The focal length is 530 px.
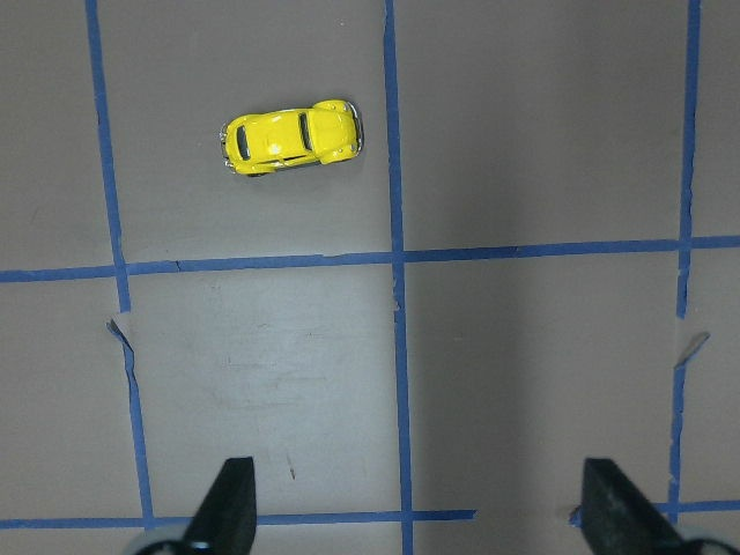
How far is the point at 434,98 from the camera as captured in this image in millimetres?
431

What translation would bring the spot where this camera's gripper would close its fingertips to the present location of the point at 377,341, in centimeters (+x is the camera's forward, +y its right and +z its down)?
(30.2, -1.0, -0.2)

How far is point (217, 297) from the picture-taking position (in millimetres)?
460

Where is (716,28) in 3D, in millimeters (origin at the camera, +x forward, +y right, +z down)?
(416, 267, -195)

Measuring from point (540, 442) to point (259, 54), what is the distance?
0.41 m

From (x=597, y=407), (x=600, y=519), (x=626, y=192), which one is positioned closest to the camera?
(x=600, y=519)

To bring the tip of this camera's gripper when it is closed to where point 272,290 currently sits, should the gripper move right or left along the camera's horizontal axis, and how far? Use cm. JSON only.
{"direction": "left", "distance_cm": 10.0}

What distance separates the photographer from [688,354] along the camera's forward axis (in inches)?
18.03

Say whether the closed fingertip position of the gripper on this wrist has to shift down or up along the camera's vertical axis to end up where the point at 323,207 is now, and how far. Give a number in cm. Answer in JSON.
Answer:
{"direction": "up", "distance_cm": 11.6}

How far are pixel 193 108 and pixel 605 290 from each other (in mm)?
374

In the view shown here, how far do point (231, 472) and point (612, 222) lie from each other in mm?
396

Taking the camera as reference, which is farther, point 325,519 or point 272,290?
point 325,519

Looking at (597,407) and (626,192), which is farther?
(597,407)

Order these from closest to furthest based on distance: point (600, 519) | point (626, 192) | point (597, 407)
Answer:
point (600, 519) < point (626, 192) < point (597, 407)

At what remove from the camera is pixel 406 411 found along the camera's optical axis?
472 millimetres

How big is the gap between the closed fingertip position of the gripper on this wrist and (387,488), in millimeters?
350

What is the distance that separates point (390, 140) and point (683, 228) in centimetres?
25.3

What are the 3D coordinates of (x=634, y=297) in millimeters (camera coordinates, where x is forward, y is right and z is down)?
(451, 219, 18)

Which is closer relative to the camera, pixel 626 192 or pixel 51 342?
pixel 626 192

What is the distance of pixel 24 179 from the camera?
0.45 meters

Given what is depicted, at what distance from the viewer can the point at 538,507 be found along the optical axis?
0.48 meters

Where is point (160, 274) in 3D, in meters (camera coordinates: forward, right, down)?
(0.459, -0.184, -0.002)

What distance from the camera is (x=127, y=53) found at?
1.413 ft

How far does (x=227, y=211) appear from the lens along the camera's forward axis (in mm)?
449

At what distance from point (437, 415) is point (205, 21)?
381 mm

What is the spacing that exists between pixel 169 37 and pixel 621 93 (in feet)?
1.20

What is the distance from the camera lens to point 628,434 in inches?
18.52
